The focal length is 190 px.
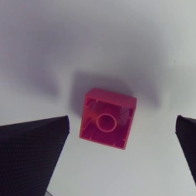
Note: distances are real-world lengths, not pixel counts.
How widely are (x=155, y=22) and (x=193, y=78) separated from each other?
0.05 m

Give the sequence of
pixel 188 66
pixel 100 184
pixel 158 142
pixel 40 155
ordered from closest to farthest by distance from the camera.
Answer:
pixel 40 155 < pixel 188 66 < pixel 158 142 < pixel 100 184

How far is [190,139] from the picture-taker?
3.42 inches

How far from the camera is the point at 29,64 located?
0.474 feet

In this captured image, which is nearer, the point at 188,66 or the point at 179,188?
the point at 188,66

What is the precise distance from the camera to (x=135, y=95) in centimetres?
13.1

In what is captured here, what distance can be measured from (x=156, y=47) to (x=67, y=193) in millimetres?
165

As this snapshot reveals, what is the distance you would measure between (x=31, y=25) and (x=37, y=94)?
5.6 cm

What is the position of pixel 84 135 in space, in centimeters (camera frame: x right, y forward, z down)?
(-0.9, 12.4, 2.6)

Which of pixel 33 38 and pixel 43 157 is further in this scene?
pixel 33 38

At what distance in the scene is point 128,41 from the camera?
121 mm

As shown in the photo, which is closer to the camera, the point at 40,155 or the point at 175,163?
the point at 40,155

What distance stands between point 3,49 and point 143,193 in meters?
0.18

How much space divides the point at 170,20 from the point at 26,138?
108mm

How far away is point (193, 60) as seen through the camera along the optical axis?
4.48 inches

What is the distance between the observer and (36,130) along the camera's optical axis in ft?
0.25

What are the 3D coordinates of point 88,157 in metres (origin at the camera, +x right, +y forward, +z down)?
(-0.009, 0.156, 0.051)

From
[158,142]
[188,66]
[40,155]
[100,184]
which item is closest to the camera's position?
[40,155]

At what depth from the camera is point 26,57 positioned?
144mm

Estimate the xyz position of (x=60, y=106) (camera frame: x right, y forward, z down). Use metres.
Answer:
(-0.030, 0.148, 0.007)

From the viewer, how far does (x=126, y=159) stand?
148mm

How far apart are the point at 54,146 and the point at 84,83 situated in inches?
2.23

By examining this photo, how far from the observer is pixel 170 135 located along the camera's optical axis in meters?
0.13
